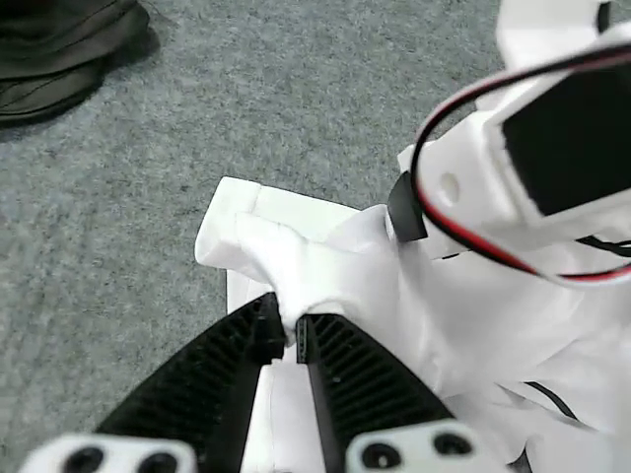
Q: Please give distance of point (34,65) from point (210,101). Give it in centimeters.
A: 8.6
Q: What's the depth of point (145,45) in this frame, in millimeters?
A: 256
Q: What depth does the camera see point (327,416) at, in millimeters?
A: 88
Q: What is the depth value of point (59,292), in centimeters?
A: 19.6
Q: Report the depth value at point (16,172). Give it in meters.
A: 0.213
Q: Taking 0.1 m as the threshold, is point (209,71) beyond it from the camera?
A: yep
